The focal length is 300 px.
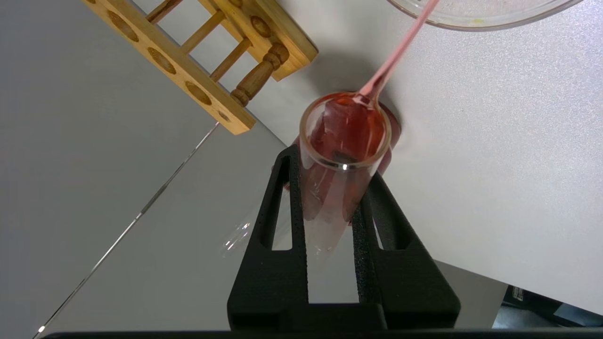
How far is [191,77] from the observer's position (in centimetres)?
19.5

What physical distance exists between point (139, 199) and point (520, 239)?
0.429 m

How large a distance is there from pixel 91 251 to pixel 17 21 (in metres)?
0.263

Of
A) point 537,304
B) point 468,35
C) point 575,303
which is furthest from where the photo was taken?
point 537,304

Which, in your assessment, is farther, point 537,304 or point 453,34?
point 537,304

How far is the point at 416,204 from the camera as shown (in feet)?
1.241

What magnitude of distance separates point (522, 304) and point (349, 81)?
2.956 ft

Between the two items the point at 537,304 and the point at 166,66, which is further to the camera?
the point at 537,304

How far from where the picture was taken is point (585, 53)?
0.134 meters

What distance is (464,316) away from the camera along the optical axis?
0.731 meters

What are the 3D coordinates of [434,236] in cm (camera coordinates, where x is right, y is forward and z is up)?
(19.2, 42.9, -9.8)

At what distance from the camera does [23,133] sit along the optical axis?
0.327 m

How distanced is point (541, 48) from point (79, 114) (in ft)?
1.383

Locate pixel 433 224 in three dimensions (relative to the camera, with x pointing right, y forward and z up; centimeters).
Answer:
(17.6, 39.6, -7.5)

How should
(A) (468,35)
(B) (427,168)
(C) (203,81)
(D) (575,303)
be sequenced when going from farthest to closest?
(D) (575,303)
(B) (427,168)
(C) (203,81)
(A) (468,35)

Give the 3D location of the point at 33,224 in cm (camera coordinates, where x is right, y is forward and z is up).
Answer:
(-29.8, 33.8, -6.5)

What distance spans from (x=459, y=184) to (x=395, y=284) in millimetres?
247

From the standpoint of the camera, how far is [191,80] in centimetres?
19.9

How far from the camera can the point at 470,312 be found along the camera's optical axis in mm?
744

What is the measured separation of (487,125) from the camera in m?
0.202

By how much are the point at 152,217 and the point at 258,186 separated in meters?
0.150

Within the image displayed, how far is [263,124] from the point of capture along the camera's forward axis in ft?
1.494

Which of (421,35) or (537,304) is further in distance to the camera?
(537,304)
